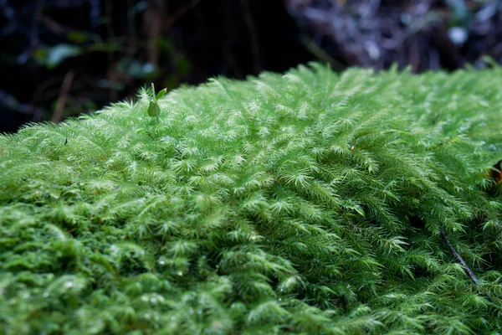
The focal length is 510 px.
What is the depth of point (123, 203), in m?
0.287
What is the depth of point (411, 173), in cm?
33.5
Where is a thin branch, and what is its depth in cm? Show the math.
Location: (458, 255)
Edges: (440, 226), (478, 284)
Size in pixels = √((478 − 440)² + (284 − 226)²) = 69 px
Actual size ≈ 4.3 cm
Distance = focal length × actual size / size in pixels = 510 × 4.3 / 69 = 31.8 cm
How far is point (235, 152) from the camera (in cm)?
32.7
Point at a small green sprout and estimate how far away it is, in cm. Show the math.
Location: (154, 102)
Edges: (152, 83), (157, 121)
Size in pixels = √((157 − 152)² + (121 − 83)²) = 38 px
Actual size ≈ 2.6 cm
Distance = focal length × actual size / size in pixels = 510 × 2.6 / 38 = 34.9 cm
